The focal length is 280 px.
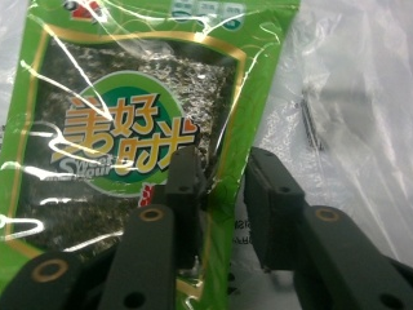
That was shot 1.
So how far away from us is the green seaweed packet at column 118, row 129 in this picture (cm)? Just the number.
11.2

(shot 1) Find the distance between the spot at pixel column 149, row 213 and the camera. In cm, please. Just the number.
7.1

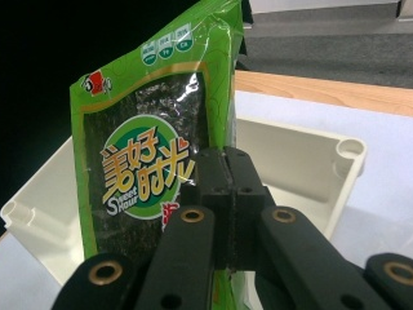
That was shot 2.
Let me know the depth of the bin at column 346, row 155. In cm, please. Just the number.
19.4

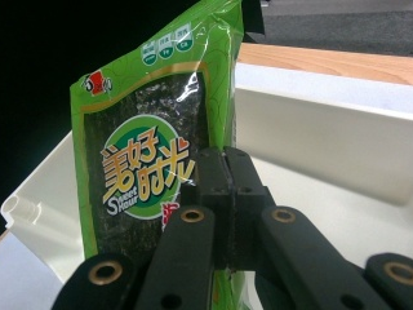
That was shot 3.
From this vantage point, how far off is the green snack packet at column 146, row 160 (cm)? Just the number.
12.0

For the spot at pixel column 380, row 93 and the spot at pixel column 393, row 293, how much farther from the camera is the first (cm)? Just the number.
22.1

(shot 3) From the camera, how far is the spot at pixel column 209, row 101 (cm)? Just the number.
10.7

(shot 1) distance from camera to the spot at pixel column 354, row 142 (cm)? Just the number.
11.0

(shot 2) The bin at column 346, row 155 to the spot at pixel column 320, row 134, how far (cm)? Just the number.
2.4

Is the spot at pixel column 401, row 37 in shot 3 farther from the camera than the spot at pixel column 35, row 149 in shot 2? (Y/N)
Y

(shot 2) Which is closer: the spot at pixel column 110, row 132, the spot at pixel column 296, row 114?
spot at pixel column 110, row 132

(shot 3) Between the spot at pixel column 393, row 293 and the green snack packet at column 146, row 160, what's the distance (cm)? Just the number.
9.3

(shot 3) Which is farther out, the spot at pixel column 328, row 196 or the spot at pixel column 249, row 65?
spot at pixel column 249, row 65

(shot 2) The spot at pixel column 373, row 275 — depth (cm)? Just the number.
5.4

